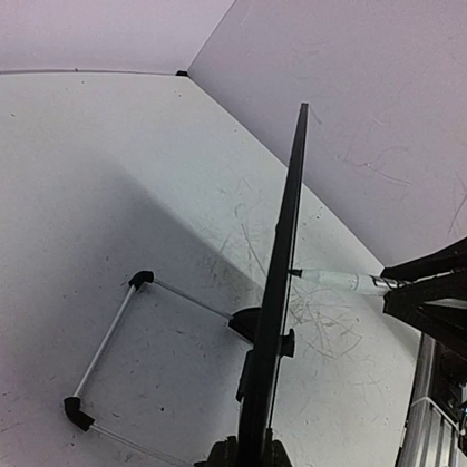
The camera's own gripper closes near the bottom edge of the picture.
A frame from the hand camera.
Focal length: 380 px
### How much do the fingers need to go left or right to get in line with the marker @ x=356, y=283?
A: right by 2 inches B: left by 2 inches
A

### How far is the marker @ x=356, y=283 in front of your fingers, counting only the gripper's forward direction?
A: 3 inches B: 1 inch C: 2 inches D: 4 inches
D

